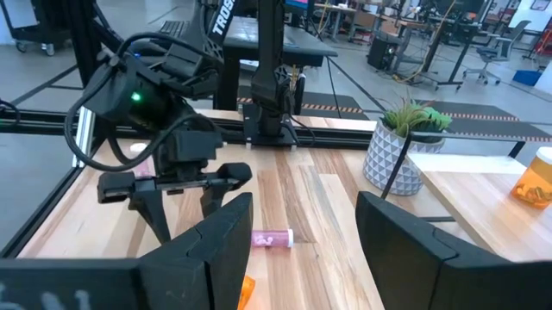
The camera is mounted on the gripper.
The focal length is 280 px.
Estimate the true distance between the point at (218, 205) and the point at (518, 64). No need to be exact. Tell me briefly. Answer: About 260 in apart.
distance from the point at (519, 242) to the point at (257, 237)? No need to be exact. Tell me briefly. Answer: Somewhere around 12 in.
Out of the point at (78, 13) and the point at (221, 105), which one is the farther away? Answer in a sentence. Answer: The more distant is the point at (221, 105).
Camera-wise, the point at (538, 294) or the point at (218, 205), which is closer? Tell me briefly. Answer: Looks like the point at (538, 294).
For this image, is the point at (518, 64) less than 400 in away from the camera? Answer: Yep.
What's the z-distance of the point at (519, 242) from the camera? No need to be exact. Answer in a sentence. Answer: The camera is 12 in from the point at (519, 242).
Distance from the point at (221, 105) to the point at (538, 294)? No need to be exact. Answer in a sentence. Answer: I'd say 42 in.
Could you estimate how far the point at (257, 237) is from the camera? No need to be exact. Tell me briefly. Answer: 17 in, roughly.
